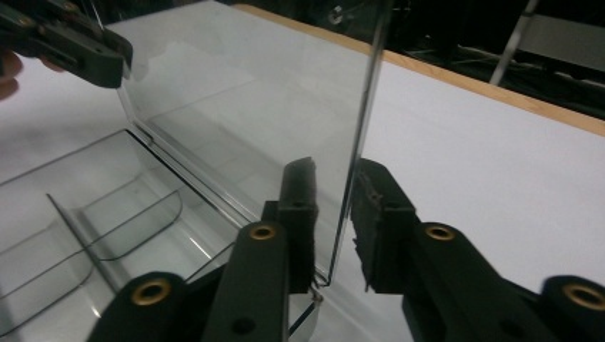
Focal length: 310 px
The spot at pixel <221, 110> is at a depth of 5.7 in.
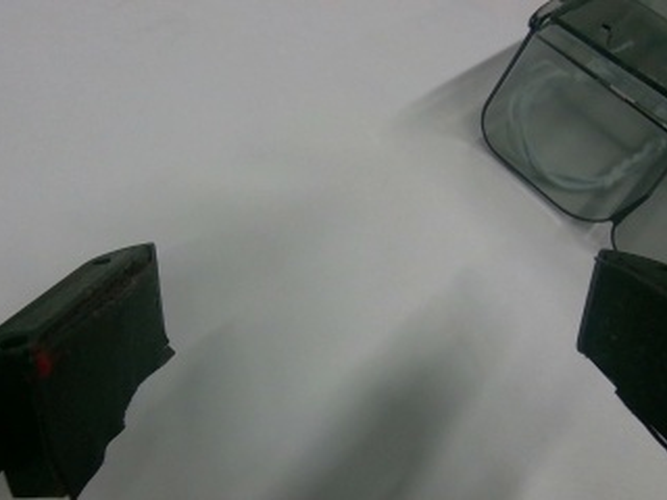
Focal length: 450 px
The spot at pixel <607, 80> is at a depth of 5.2 in.
